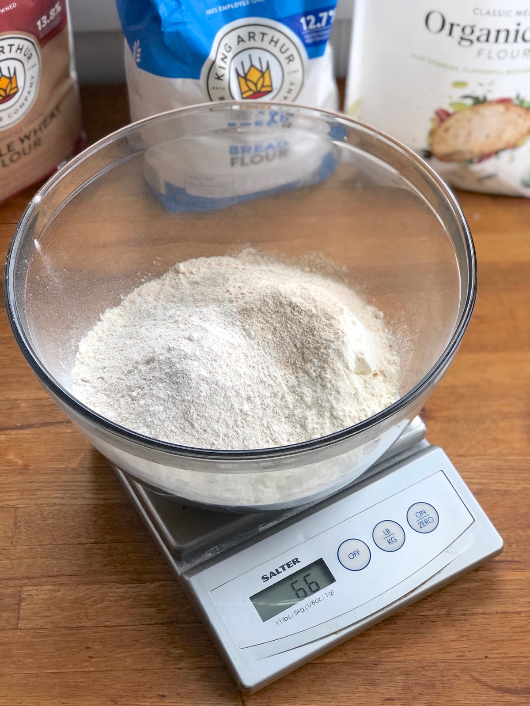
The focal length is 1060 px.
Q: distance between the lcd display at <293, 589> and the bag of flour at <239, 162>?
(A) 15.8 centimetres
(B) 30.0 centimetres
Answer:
B
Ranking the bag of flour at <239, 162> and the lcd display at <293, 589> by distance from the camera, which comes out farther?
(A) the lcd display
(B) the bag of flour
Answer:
B
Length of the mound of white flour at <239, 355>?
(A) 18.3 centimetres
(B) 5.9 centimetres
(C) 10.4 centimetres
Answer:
A
